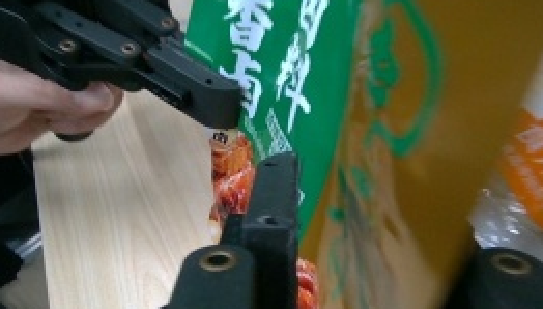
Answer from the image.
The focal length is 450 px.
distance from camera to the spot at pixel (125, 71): 7.2 inches
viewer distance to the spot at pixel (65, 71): 7.2 inches
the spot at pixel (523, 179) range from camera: 7.0 inches
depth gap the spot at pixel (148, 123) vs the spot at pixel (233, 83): 6.7 inches
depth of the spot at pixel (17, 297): 16.7 inches
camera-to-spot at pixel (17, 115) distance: 9.5 inches
